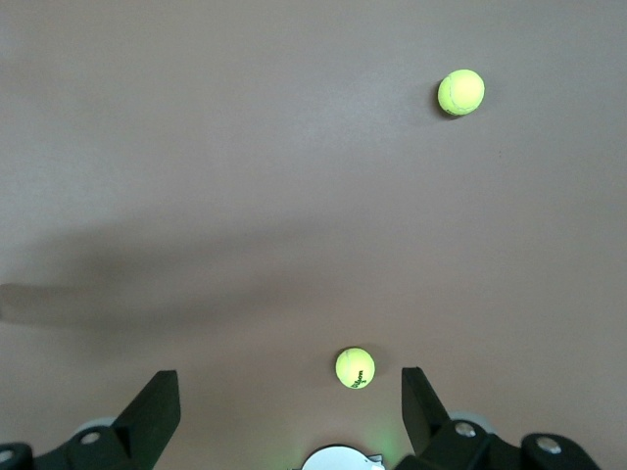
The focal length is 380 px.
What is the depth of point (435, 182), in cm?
63.3
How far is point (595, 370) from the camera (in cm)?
69.6
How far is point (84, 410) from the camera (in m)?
0.712
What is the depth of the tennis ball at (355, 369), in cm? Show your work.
Physical span ≈ 7.0 cm
Opposite edges: (350, 347), (360, 388)
Apparent span = √((360 - 350)² + (388 - 347)²) = 42 px
Distance = focal length · physical span / apparent span = 380 · 7.0 / 42 = 63.3 cm
